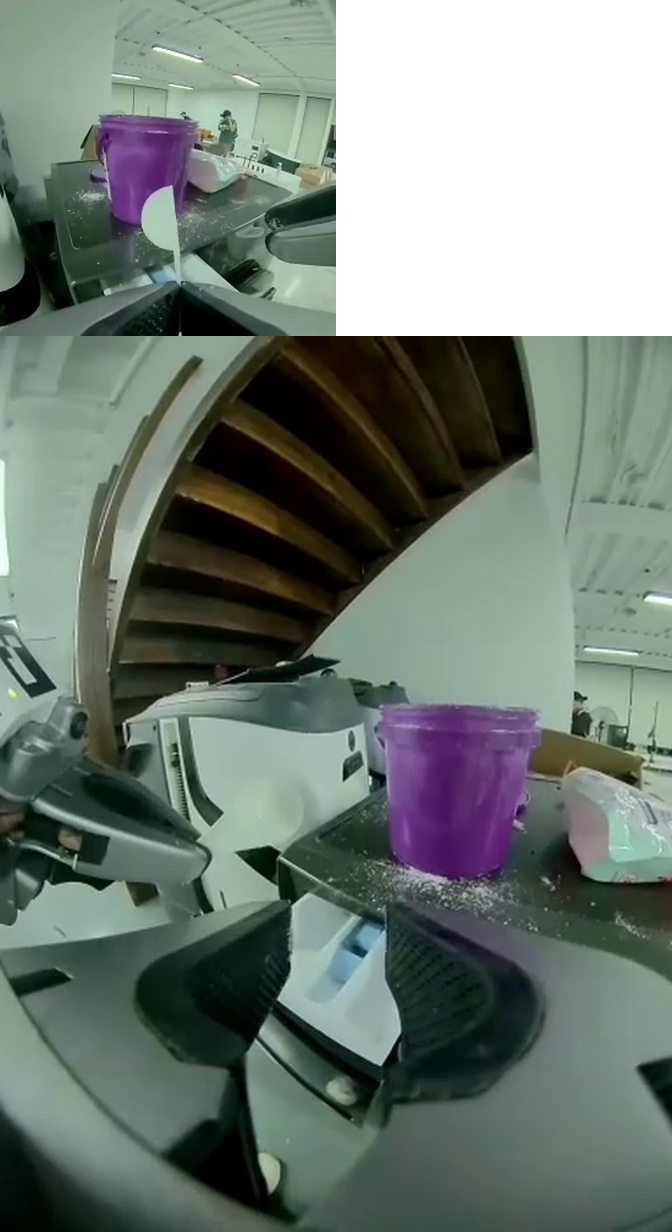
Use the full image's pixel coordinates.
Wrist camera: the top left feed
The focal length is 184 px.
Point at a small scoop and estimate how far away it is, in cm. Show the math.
Position in the image: (161, 220)
Edges: (147, 238), (178, 233)
Apparent size = √((178 − 147)² + (238 − 233)²) = 31 px
True size ≈ 2.3 cm
Depth = focal length × true size ÷ apparent size = 184 × 2.3 ÷ 31 = 13.7 cm
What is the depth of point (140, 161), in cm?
24.5
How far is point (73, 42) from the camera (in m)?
1.059
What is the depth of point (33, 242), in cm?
116.1
